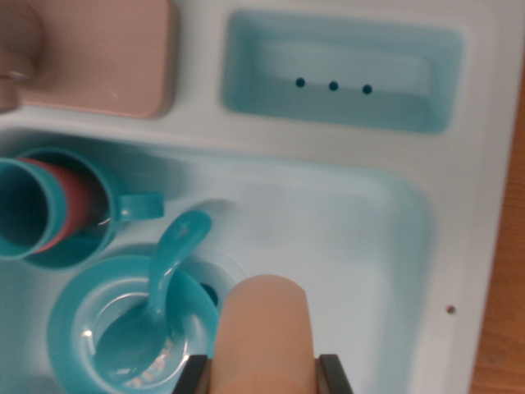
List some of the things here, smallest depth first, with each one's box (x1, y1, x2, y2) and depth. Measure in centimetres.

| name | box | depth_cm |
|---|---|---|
| brown faucet | [0, 0, 43, 113] | 17.3 |
| toy sink | [0, 0, 525, 394] | 20.3 |
| red cup | [19, 158, 93, 253] | 22.9 |
| teal cup | [19, 148, 164, 269] | 23.4 |
| teal cup | [0, 158, 67, 259] | 24.7 |
| teal spoon | [94, 211, 212, 383] | 25.2 |
| teal bowl | [47, 255, 219, 394] | 27.3 |

